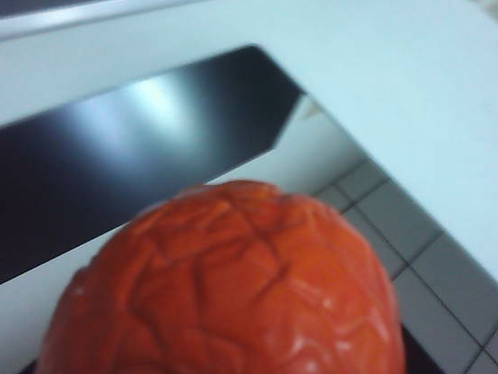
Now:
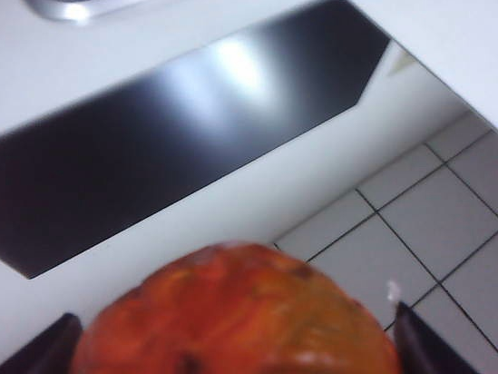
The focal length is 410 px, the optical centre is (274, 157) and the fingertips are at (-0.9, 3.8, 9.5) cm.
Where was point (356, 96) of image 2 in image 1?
[271, 139]
